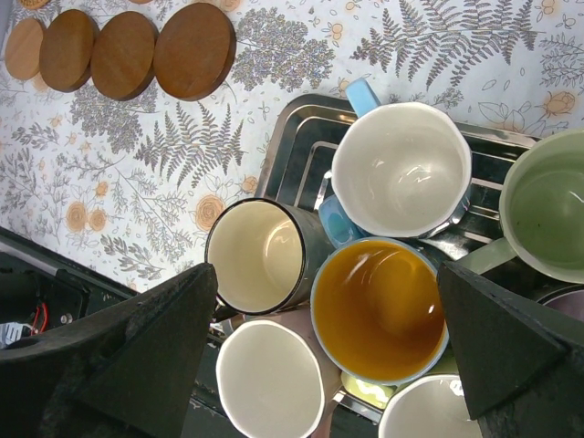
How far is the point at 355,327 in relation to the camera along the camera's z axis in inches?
10.71

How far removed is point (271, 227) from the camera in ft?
1.098

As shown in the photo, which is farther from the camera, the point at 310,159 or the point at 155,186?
the point at 155,186

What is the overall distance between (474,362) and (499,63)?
0.948 ft

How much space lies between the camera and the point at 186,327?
0.122m

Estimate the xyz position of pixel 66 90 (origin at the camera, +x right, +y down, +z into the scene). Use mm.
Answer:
(-300, -171, 555)

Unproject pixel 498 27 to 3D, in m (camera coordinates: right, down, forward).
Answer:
(0.172, -0.159, 0.313)

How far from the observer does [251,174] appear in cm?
41.5

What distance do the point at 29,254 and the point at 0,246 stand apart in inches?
2.91

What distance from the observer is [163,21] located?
1.613 ft

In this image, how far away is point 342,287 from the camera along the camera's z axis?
0.876 feet

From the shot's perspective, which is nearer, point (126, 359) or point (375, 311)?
point (126, 359)

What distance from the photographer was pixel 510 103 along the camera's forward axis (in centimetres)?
30.4

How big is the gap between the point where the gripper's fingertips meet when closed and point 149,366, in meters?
0.071

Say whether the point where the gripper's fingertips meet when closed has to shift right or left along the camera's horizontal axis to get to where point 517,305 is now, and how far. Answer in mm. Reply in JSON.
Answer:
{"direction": "right", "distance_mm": 42}

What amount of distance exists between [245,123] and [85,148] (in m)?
0.248

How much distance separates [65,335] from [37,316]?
0.541m

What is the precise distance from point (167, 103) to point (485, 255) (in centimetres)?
39.4

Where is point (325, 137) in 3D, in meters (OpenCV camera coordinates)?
(0.033, -0.078, 0.378)

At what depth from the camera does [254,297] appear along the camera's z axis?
12.34 inches

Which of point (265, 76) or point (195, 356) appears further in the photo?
point (265, 76)

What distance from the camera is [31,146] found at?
0.593 m

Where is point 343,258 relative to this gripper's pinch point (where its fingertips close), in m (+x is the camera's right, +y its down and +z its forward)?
(0.019, 0.005, 0.094)

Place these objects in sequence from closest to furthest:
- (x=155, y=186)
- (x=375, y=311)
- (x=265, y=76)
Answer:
(x=375, y=311) → (x=265, y=76) → (x=155, y=186)

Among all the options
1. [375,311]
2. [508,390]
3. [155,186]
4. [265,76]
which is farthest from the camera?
[155,186]

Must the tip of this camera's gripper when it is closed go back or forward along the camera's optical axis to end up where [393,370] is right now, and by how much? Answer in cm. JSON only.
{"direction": "forward", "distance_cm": 7.8}
